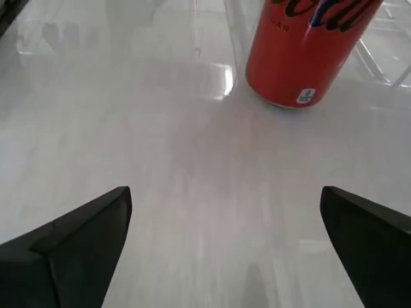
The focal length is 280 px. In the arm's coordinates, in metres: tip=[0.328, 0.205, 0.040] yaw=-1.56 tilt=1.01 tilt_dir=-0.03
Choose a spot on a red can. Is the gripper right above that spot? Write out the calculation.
Red can: pixel (306, 47)
Where the gripper would land: (215, 247)
Error right in the picture ≈ 0.055 m
Error up in the picture ≈ 0.111 m
Picture right, in the arm's axes = (cos(yaw), sin(yaw)) = (cos(-1.56), sin(-1.56)) = (0.011, -1.000)
Picture up, in the arm's axes = (-sin(yaw), cos(yaw)) = (1.000, 0.011)
Move = error right × picture right + error up × picture up = 0.055 × (0.011, -1.000) + 0.111 × (1.000, 0.011) = (0.112, -0.054) m
Goal = tip + move = (0.328, 0.205) + (0.112, -0.054) = (0.440, 0.151) m
Distance to move = √(0.112² + (-0.054)²) = 0.124 m
Lined up (within 0.02 m)? 0.124 ≥ 0.02, so no
